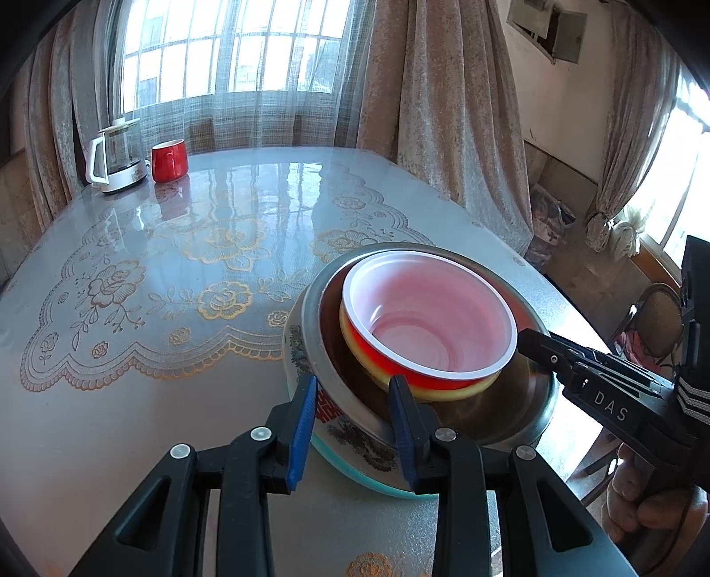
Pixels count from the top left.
Question: how far away is pixel (190,179) from the camera in this shot
Answer: ~0.47 m

Question: How far from pixel (382,415) is pixel (202,121)?
Answer: ~1.18 m

Question: distance from pixel (471,473) to pixel (190,179)?
Answer: ~0.66 m

Question: Pixel (238,158) and pixel (330,254): which of them is farther from the lens?
Answer: Pixel (238,158)

Question: From the camera, how far is pixel (202,121)?
Answer: ~0.76 m

Question: distance from camera to pixel (382,415)?
Answer: ~0.12 m

